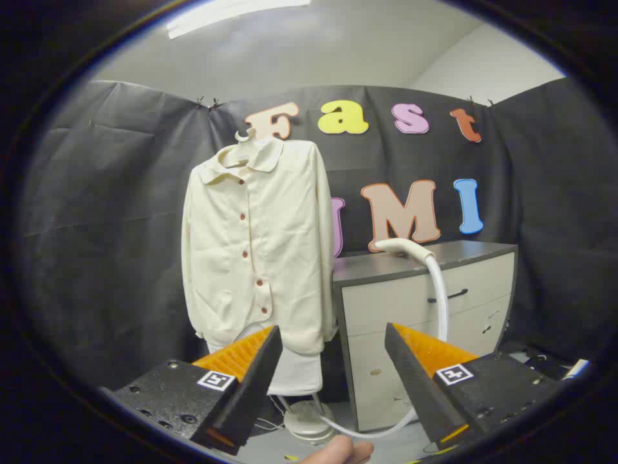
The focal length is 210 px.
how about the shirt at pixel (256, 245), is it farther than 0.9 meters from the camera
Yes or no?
no

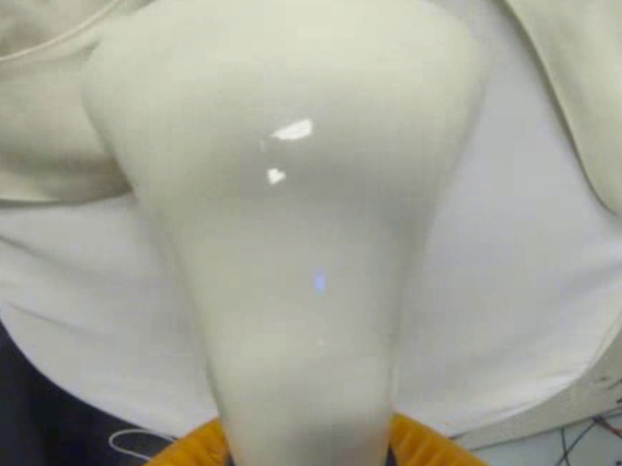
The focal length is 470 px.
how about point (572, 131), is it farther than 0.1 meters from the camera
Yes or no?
yes

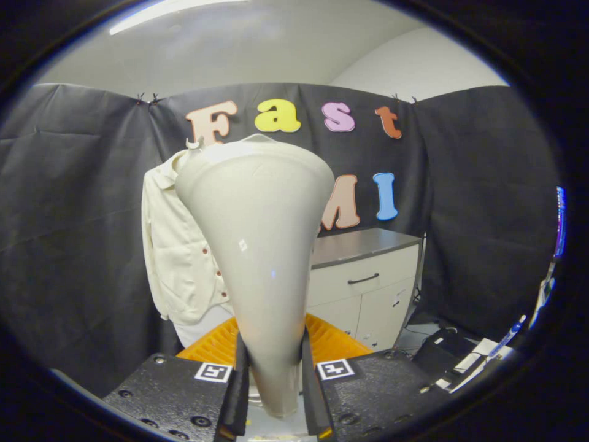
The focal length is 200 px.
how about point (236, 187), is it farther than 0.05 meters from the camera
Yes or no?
yes

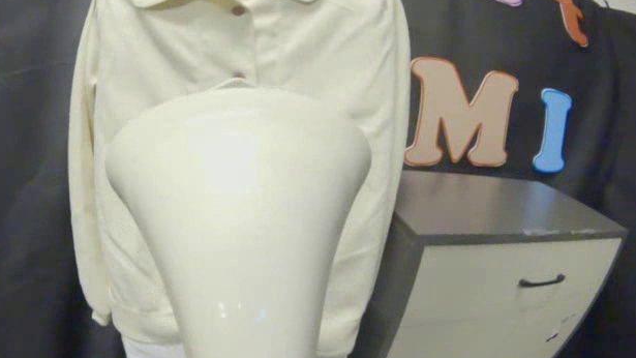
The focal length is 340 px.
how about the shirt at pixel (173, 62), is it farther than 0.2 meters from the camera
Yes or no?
yes

